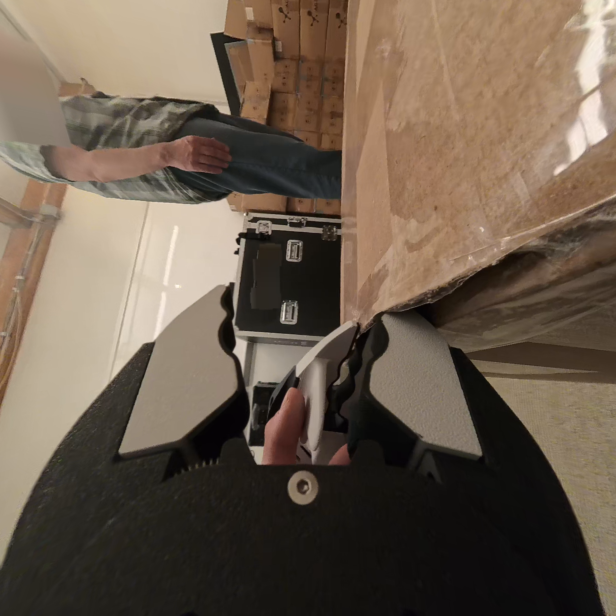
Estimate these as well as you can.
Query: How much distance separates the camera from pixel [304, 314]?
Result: 172.7 cm
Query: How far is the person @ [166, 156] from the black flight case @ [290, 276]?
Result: 115.3 cm
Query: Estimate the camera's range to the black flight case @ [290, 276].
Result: 177.4 cm
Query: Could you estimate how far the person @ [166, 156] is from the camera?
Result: 65.9 cm
